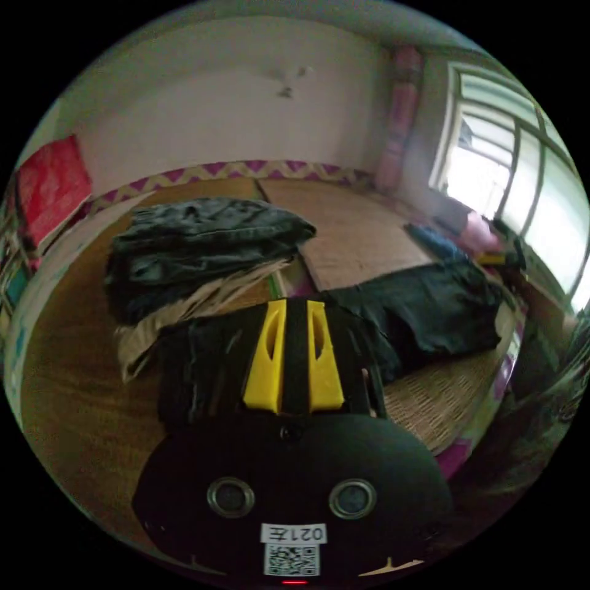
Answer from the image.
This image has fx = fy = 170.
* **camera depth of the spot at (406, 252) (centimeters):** 63.9
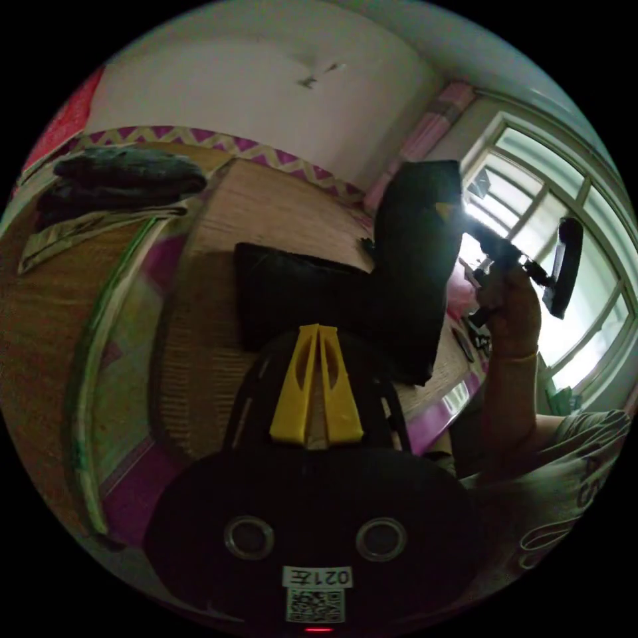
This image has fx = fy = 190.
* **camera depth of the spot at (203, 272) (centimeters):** 29.4
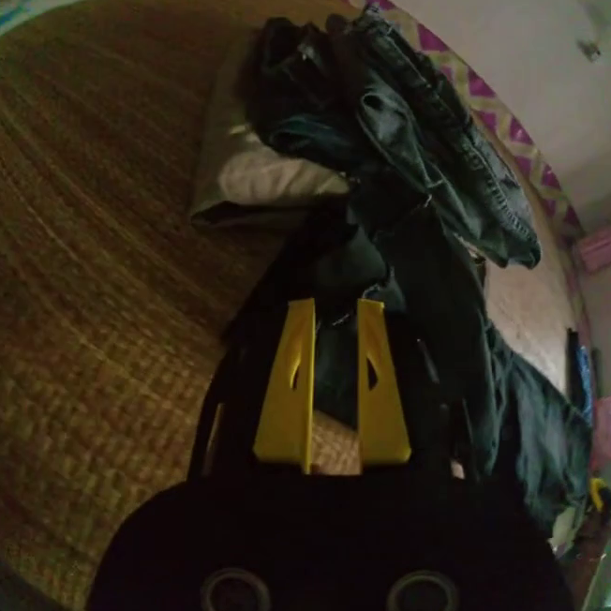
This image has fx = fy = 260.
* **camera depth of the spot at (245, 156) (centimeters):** 19.9
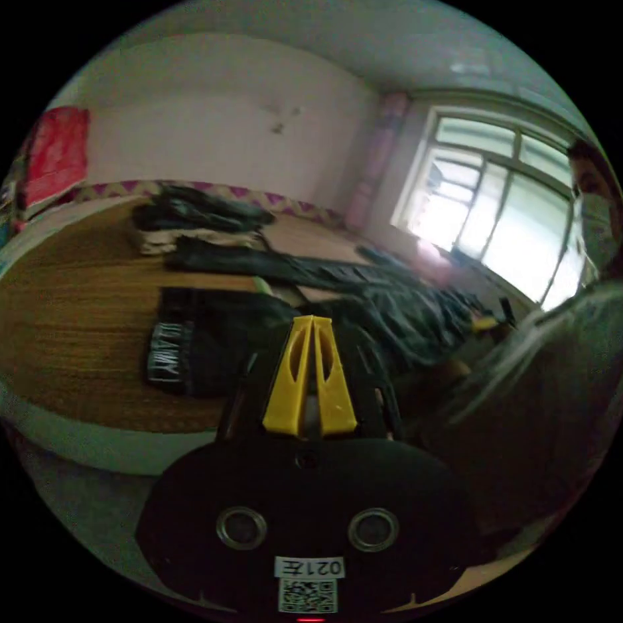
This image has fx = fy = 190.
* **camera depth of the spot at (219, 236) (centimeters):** 53.5
